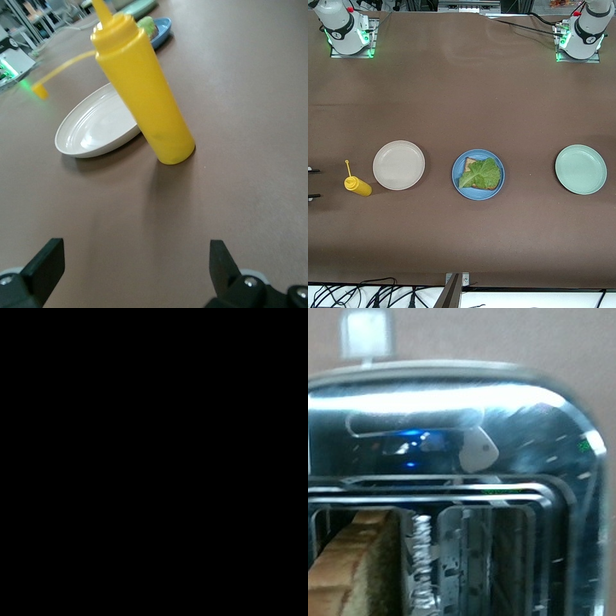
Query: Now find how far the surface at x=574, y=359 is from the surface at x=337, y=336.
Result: 0.178 m
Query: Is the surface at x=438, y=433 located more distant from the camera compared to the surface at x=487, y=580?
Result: No
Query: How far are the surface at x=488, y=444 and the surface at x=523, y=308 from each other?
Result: 0.208 m
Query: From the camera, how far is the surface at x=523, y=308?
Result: 0.361 m
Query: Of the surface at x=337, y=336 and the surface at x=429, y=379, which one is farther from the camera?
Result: The surface at x=337, y=336
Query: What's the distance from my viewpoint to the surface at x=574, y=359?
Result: 0.371 m
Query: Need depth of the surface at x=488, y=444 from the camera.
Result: 0.185 m
